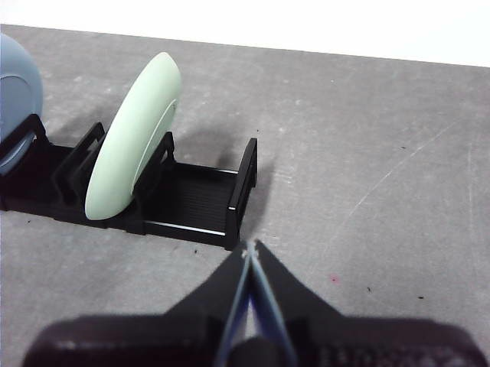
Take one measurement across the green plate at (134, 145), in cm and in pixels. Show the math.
True span ≈ 18.0 cm
Edges: (92, 219), (173, 61)
Apparent span = √((173 - 92)² + (219 - 61)²) = 178 px
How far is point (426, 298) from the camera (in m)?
0.367
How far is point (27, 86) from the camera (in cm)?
43.4
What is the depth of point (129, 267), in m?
0.392
